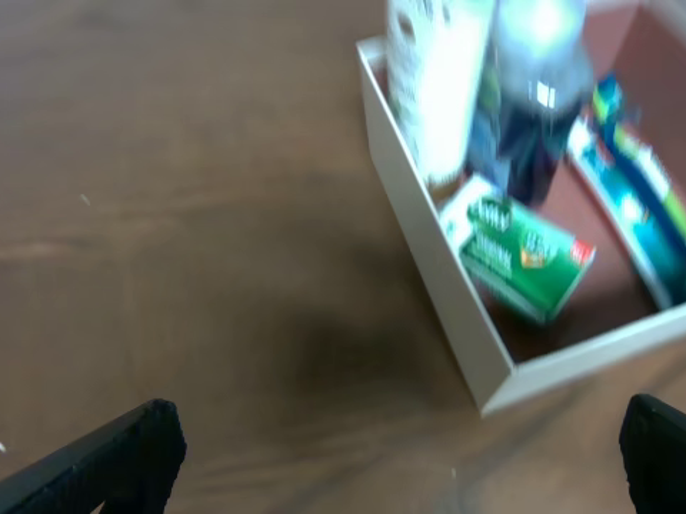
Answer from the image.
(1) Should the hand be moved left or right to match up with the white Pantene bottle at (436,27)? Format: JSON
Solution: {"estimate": "right"}
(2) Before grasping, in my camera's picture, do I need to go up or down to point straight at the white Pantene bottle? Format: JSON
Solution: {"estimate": "up"}
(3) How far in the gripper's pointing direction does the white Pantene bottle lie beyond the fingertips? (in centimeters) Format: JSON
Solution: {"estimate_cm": 14.6}
